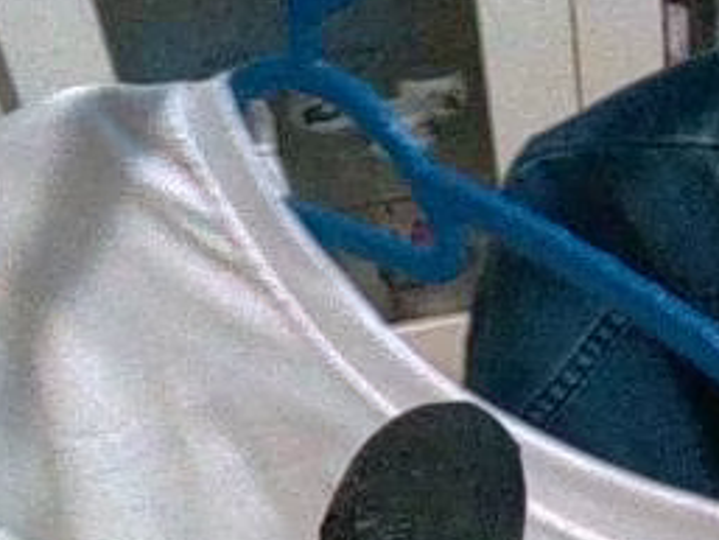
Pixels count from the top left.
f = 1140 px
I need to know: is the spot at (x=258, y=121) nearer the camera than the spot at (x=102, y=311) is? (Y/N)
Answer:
Y
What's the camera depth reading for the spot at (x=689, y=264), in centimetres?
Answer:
Around 29.3 centimetres
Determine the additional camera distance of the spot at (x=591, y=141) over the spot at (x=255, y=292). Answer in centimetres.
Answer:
Around 5.5 centimetres
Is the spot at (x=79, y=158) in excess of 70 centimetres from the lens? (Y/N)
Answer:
N
